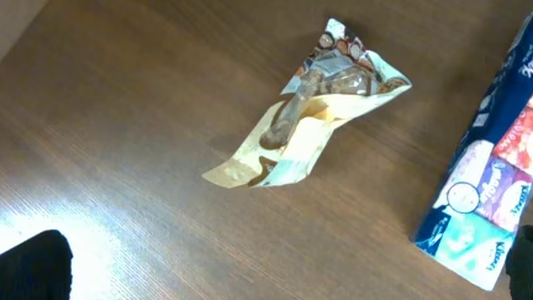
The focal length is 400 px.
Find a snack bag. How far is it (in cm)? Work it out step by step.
Pixel: (344, 83)
Edges: (262, 186), (371, 51)
Size in pixels = √((371 - 262)² + (186 - 51)²) = 174 px
Physical size ≈ 16.9 cm
Distance = focal length × physical size / size in pixels = 400 × 16.9 / 174 = 38.9 cm
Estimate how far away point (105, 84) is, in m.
0.480
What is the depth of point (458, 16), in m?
0.448
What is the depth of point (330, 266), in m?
0.407
